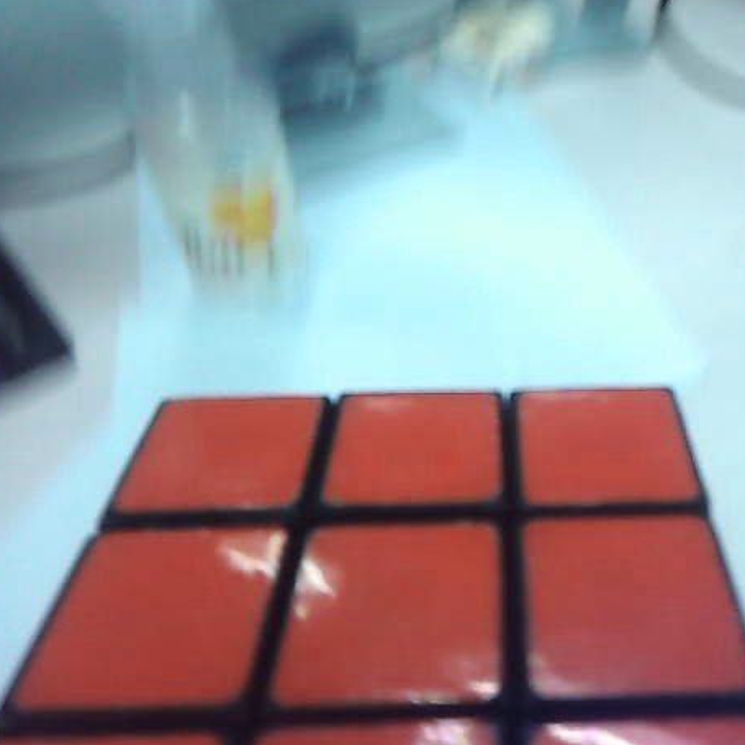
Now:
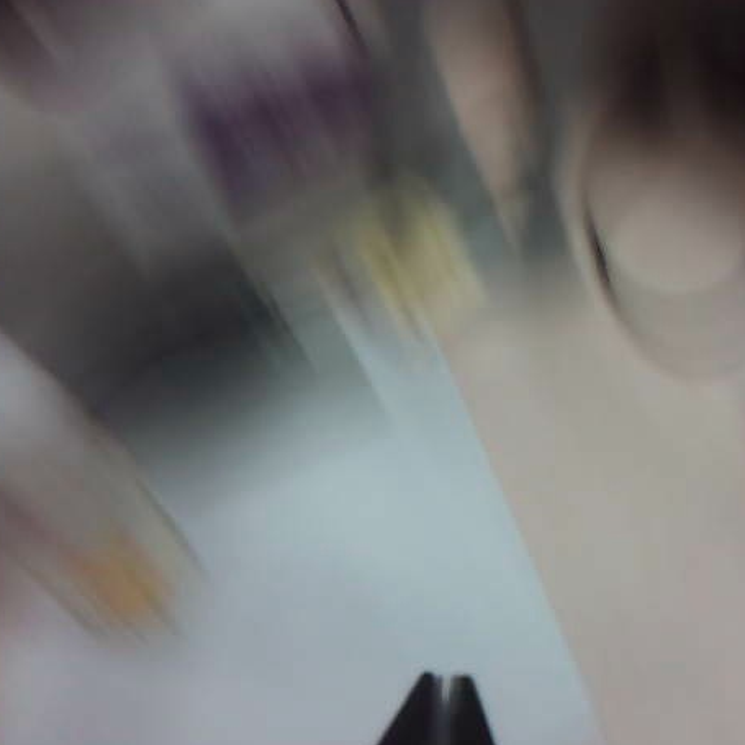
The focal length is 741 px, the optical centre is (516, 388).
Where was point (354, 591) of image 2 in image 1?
[467, 281]
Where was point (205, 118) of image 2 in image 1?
out of view
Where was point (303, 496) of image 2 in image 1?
[408, 202]
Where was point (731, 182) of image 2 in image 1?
out of view
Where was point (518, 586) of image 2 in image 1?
[624, 281]
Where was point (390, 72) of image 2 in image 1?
out of view
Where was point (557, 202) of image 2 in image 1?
out of view
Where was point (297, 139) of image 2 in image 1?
out of view
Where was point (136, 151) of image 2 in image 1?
out of view
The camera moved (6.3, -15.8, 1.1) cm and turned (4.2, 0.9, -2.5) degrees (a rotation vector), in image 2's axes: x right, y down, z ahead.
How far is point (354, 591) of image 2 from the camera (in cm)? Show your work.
Match in image 1: (467, 281)
Lens distortion: small
Corrected for the turn = (467, 281) rotated by (-4.2, -0.9, 2.5) degrees = (459, 334)
Shift in y = 334 - 591 = -257 px
Pixels from centre = 334 - 388 = -54 px
Depth = (focal length * move down - pixels from centre * move ahead) / shift = (741 * (-15.8) - (-54) * 1.1) / (-257) = (-11707.8 - (-59.4)) / (-257) = -11648.4 / (-257) = 45.3 cm
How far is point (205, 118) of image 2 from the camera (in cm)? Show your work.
Match in image 1: out of view, so can't triangulate
Estimated depth ≈ 41.8 cm
